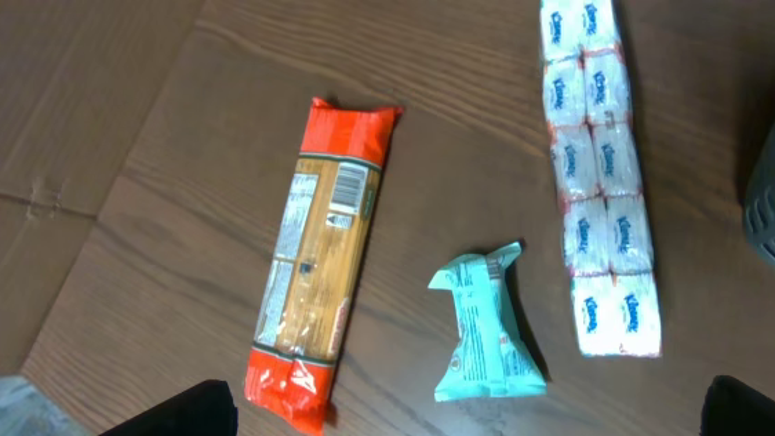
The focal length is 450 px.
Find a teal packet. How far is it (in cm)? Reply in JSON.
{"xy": [494, 371], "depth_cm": 34.1}
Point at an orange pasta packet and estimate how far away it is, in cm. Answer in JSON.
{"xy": [334, 186], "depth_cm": 40.3}
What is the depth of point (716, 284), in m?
0.341
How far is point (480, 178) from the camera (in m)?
0.404
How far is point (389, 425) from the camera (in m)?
0.392
